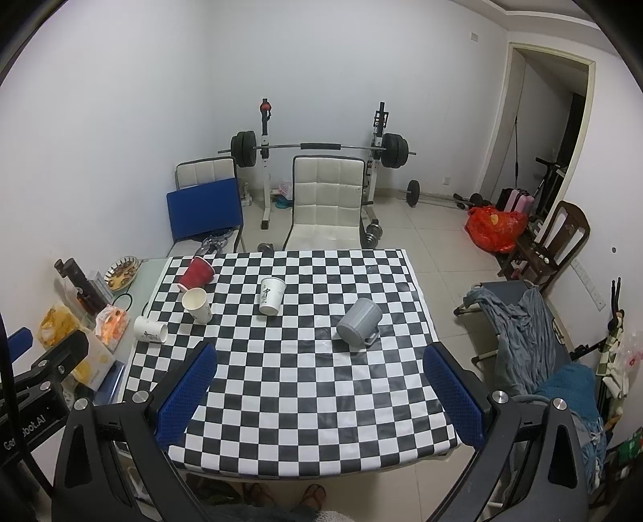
> Which sits further from the lens, the spot at pixel (280,81) or the spot at pixel (238,438)?
the spot at pixel (280,81)
> Depth to the checkered-cloth table at (306,402), please.
That's 513 mm.
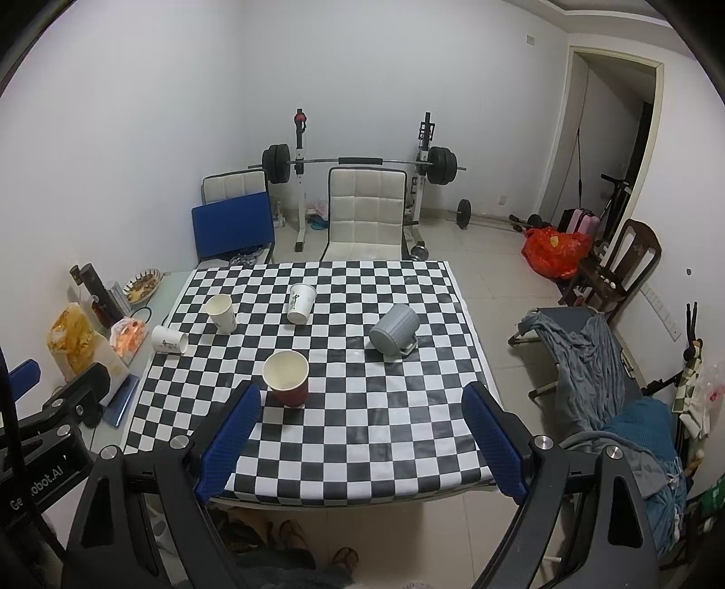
> Which sits further from the lens, the grey mug at (393,333) or the red paper cup at (286,378)?
the grey mug
> Depth to the checkered table at (362,435), please.
That's 514 mm.
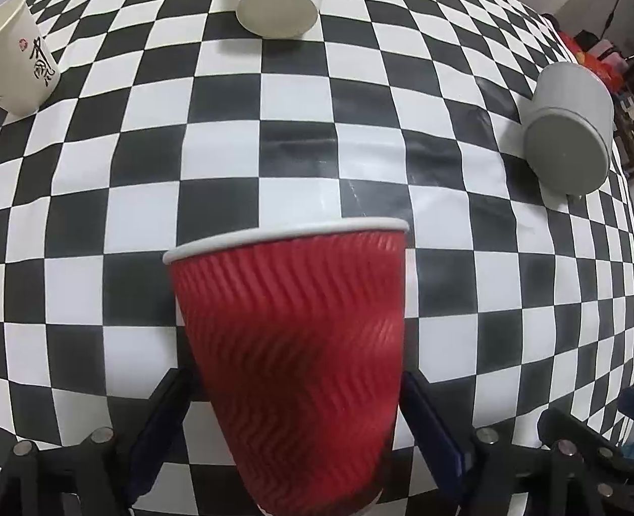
> Which sits further from the lens, the spot at pixel (91,377) or the spot at pixel (402,82)?
the spot at pixel (402,82)
> Depth to the checkered tablecloth at (240,156), please.
That's 161 mm.
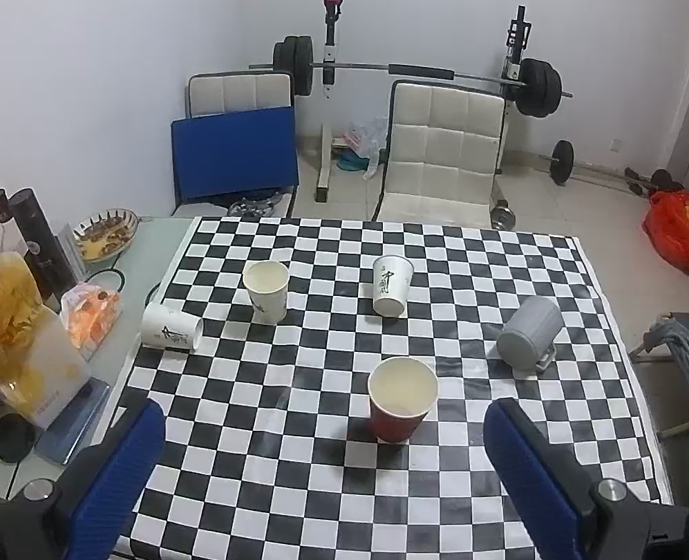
> Which sits further from the lens, the dark bottle at (40,240) or the red paper cup at (401,396)?
the dark bottle
> Depth to the barbell rack at (416,70), please.
That's 1955 mm.
